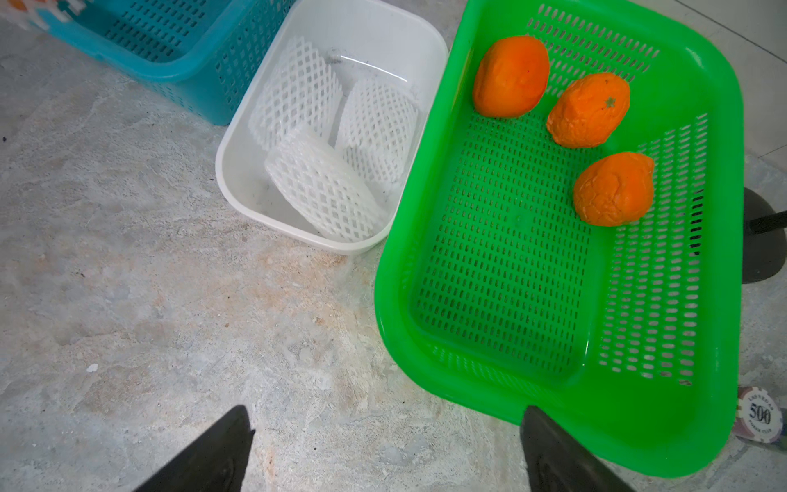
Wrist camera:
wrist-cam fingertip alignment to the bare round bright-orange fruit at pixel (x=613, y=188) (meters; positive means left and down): [-0.224, -0.027]
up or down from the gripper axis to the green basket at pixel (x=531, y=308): down
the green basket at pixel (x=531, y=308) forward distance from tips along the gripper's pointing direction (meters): 0.180
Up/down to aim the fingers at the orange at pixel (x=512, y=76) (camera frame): up
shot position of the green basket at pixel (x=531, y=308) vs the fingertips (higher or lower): higher
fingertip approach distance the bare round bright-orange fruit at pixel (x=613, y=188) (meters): 0.209
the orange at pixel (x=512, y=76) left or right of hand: right
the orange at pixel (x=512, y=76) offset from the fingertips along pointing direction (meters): 0.267
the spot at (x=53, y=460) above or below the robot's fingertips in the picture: below
